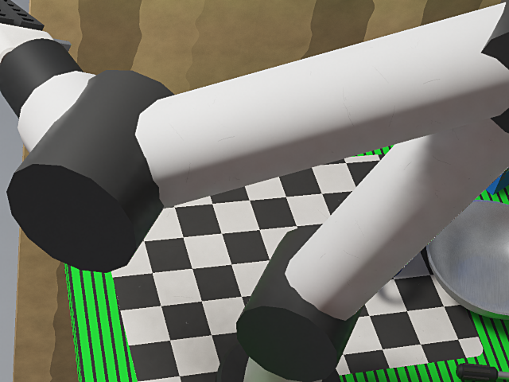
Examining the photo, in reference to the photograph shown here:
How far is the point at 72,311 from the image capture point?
1306 mm

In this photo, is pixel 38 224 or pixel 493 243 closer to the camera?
pixel 38 224

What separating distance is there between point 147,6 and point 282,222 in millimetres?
352

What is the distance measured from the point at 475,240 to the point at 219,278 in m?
0.304

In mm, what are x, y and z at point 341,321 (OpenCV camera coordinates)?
(76, 114, 1100)

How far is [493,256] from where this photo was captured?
1.439 metres

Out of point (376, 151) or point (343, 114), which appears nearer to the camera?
point (343, 114)

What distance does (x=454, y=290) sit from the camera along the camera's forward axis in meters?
1.339

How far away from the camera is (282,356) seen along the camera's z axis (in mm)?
1122

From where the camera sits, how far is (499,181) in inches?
58.80

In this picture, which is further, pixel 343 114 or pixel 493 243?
pixel 493 243

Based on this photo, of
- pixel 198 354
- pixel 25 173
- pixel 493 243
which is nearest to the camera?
pixel 25 173

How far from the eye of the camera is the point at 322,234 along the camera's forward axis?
1058 millimetres

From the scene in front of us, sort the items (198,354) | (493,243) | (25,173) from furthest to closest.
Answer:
1. (493,243)
2. (198,354)
3. (25,173)

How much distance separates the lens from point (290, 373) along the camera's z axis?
3.721 feet

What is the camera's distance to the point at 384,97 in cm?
82.8

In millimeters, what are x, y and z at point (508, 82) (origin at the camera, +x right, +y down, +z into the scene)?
(166, -71, 829)

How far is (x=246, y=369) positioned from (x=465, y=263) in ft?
1.067

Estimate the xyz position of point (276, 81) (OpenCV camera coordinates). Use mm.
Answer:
(14, -72, 839)

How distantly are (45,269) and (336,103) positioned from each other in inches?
46.82

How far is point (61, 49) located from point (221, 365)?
1.401 ft

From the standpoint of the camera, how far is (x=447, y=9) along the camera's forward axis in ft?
5.550

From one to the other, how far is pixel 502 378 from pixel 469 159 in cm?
47.7
